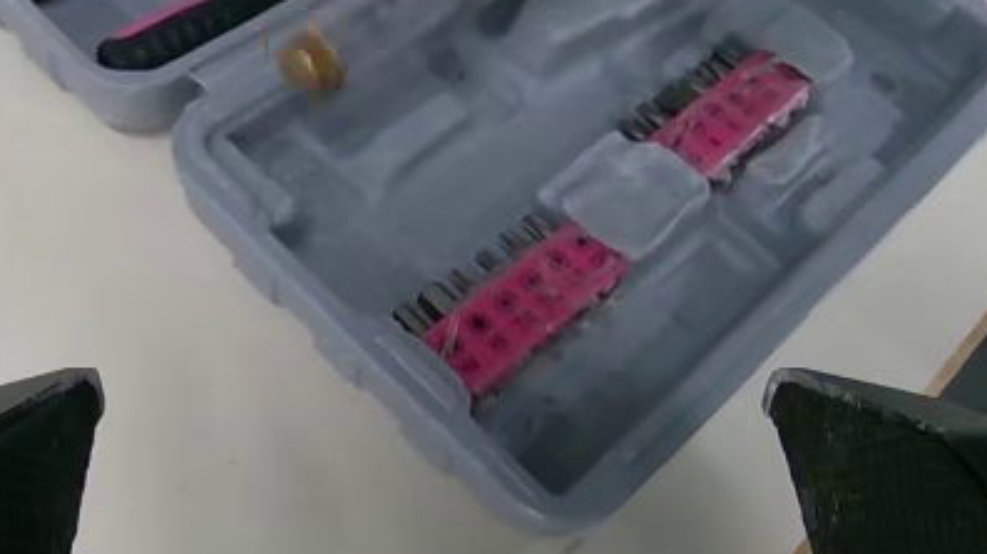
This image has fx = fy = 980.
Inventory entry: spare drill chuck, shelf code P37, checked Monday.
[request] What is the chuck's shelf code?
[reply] P37
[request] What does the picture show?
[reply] An open grey plastic tool case with pink holders of metal bits lies on a pale surface, with dark gripper fingers at the photo's lower edges.
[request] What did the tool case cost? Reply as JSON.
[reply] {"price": null, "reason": "The photo can't show what the case cost."}
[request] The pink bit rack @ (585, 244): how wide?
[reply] 1.9 centimeters
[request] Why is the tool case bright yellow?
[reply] The tool case is grey, not bright yellow.
